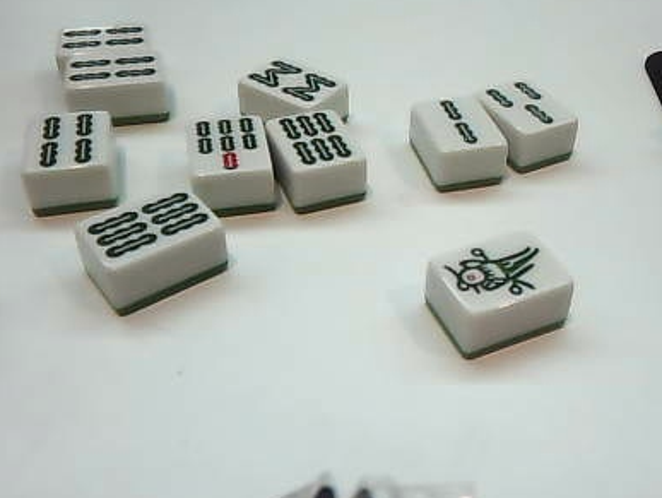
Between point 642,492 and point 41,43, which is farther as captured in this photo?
point 41,43

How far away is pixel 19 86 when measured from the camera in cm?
41.2

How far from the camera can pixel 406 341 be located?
27.3 centimetres

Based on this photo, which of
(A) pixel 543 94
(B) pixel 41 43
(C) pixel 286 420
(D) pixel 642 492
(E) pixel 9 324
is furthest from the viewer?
(B) pixel 41 43

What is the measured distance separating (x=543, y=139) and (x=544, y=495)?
170 millimetres

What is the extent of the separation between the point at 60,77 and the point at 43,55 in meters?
0.03

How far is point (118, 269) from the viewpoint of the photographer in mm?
274

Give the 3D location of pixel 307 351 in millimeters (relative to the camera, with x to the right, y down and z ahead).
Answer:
(-8, 35, 271)

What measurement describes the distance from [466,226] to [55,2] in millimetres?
314

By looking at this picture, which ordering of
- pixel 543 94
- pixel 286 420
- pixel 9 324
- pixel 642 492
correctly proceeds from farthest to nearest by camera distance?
pixel 543 94 > pixel 9 324 > pixel 286 420 > pixel 642 492

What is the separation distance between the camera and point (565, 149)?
351 millimetres

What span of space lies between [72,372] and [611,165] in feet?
0.80

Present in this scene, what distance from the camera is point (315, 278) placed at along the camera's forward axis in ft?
0.98

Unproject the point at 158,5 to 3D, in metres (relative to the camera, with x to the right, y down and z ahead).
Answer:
(-0.106, -0.150, 0.488)

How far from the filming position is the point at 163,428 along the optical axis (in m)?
0.25

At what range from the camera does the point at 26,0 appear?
1.614ft

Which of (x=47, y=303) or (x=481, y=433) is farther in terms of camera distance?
(x=47, y=303)

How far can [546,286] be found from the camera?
0.855ft

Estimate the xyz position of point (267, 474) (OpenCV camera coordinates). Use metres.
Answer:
(-0.018, 0.066, 0.236)

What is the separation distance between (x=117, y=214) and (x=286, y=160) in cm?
6.9

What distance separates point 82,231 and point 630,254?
0.21 meters

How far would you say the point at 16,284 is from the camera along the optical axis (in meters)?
0.30

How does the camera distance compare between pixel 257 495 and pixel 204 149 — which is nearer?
pixel 257 495
